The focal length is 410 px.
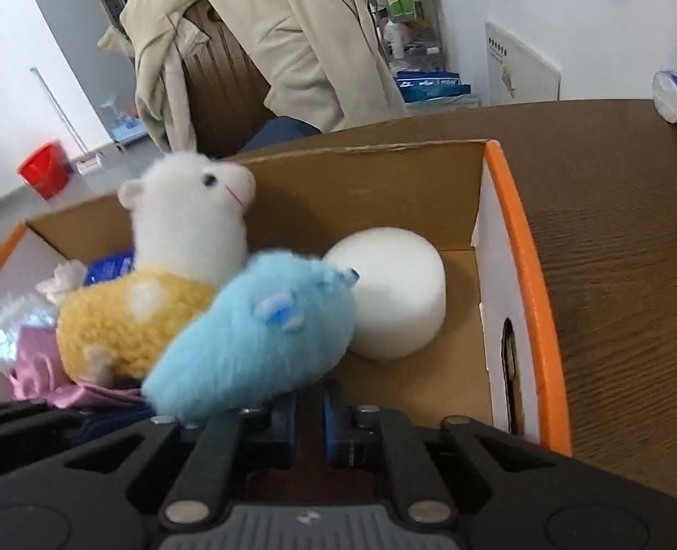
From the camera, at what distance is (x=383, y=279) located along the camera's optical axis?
0.180 meters

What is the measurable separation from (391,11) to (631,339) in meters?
1.564

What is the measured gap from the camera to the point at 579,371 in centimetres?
16.4

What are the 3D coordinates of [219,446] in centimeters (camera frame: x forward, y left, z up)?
(7.5, 2.3, -3.4)

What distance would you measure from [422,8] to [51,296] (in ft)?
5.523

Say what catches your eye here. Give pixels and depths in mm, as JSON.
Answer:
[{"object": "box", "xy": [526, 276], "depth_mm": 120}, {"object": "plush", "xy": [254, 343], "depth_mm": 107}]

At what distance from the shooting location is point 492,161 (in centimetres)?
16.1

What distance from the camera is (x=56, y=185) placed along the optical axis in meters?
2.260

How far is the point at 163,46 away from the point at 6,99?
230.5 cm

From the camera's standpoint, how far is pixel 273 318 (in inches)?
4.32

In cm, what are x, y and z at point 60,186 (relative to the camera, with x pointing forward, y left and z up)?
(228.8, 187.2, 62.8)

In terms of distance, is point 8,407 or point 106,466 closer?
point 106,466

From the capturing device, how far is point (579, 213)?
22.5 cm

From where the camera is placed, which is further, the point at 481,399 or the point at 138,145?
the point at 138,145

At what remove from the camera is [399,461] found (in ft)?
0.235

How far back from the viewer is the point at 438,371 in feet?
0.584

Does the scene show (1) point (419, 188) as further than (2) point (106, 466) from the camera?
Yes

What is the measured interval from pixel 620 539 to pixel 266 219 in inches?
8.13
